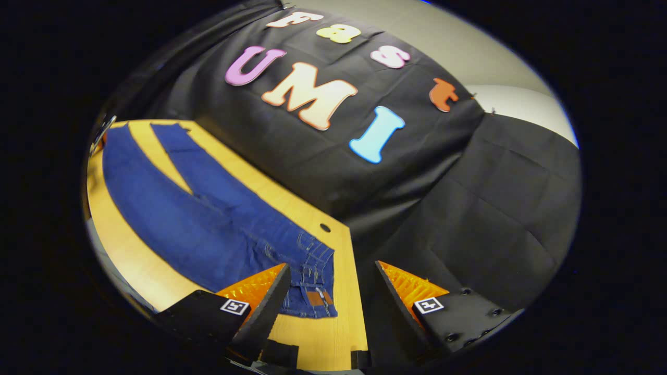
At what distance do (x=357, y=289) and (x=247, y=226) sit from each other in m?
0.382

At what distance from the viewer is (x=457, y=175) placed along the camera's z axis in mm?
735

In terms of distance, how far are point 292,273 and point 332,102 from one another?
0.759 m

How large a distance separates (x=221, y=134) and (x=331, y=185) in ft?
2.144

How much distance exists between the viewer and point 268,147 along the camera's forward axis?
69.7 centimetres

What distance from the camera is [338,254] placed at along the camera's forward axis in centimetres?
55.9

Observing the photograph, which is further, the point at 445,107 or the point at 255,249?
the point at 445,107

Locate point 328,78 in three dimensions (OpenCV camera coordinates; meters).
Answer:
(-0.029, -0.622, 0.634)

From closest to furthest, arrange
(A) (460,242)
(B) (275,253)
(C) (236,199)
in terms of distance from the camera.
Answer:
(B) (275,253)
(C) (236,199)
(A) (460,242)

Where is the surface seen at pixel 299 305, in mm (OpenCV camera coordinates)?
(-68, 260, 256)

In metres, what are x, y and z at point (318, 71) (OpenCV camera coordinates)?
(-0.076, -0.675, 0.618)

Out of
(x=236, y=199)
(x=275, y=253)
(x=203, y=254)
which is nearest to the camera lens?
(x=203, y=254)

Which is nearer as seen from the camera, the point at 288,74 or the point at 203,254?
the point at 203,254

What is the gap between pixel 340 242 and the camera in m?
0.660

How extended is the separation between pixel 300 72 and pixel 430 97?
0.726 m

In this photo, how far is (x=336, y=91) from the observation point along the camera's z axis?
0.654 meters

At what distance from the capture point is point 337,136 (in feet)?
2.297

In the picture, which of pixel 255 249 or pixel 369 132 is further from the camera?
pixel 369 132

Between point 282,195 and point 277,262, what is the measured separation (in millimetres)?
428

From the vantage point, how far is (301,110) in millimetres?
660

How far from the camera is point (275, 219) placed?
52.3 cm

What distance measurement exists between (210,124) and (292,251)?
0.847 m

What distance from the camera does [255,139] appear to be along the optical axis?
684mm
